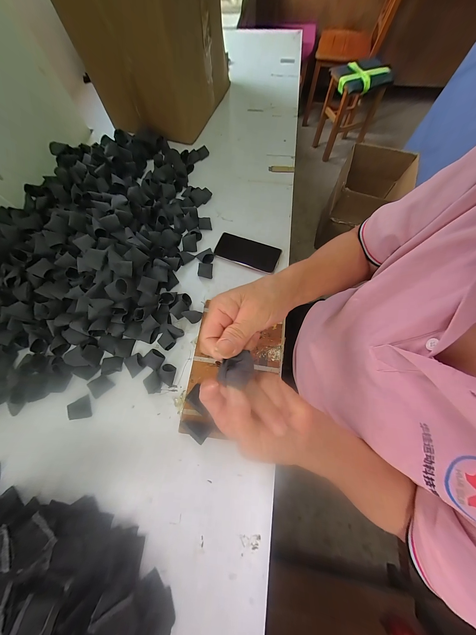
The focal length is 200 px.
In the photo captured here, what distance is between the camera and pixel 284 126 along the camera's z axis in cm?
72.9

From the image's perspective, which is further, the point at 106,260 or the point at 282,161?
the point at 282,161

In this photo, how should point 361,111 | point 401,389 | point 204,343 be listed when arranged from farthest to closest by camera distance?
1. point 361,111
2. point 401,389
3. point 204,343

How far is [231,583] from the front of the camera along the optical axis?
1.050 feet

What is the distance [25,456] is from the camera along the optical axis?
1.255 ft

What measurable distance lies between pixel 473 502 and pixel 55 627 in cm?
50.5

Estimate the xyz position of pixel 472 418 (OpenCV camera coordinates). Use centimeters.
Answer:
(15.9, 6.8, 13.6)

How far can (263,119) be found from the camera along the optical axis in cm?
70.1

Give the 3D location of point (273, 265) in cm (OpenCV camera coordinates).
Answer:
(8.7, -12.9, 49.8)

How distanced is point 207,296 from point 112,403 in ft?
0.981

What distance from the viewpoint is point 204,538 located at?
1.106ft

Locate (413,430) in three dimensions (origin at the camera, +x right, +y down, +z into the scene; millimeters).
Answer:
(166, 107, 190)

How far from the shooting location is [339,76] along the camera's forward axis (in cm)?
121.1

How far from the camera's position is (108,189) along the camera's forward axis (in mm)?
516

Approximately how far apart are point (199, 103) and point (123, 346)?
0.856m

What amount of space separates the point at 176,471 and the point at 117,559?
0.440ft

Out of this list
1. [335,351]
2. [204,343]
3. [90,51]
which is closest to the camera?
[204,343]

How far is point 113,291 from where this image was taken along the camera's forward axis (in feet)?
1.304

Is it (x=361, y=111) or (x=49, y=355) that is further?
(x=361, y=111)

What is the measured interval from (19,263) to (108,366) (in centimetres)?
30.3

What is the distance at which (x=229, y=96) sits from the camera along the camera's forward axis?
0.707 m

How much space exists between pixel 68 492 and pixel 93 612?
0.534 ft
